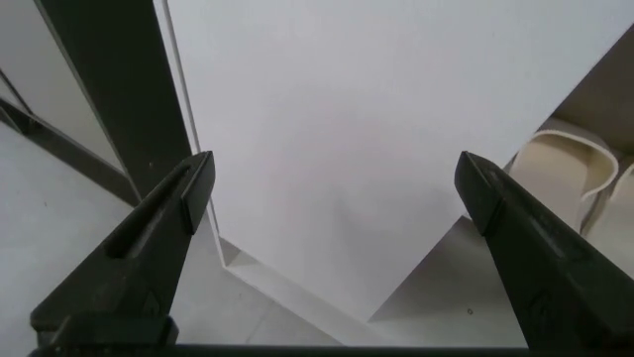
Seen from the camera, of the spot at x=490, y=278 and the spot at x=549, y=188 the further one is the spot at x=490, y=278.
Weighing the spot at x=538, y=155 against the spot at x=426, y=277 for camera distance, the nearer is the spot at x=538, y=155.
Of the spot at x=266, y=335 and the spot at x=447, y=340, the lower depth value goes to the spot at x=447, y=340.
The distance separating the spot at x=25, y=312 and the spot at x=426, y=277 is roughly 68 cm.
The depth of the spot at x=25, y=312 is 55 cm.
